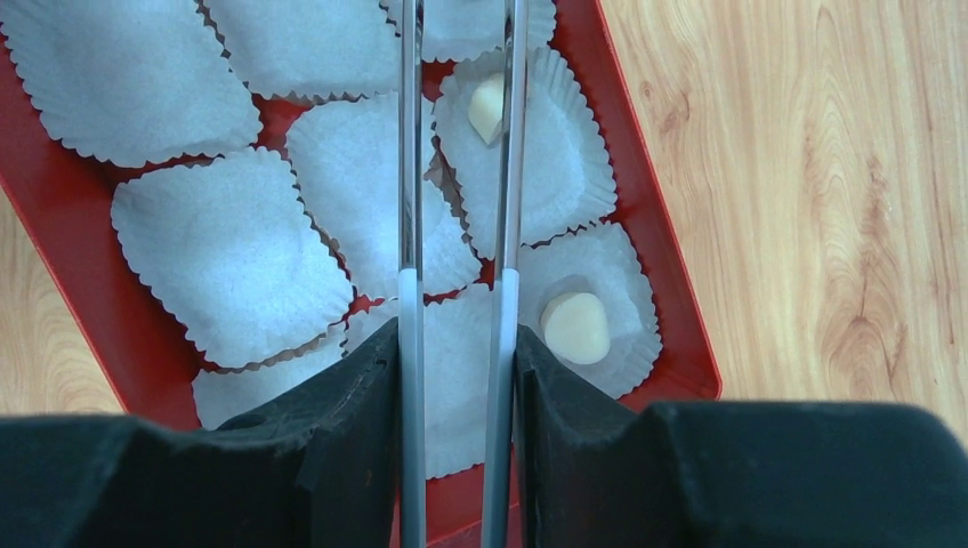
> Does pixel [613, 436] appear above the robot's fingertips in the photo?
no
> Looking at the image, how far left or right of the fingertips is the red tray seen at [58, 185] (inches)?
left 5.6 inches
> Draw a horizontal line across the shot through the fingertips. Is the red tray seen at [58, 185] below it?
no
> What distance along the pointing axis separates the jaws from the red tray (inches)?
2.0 inches
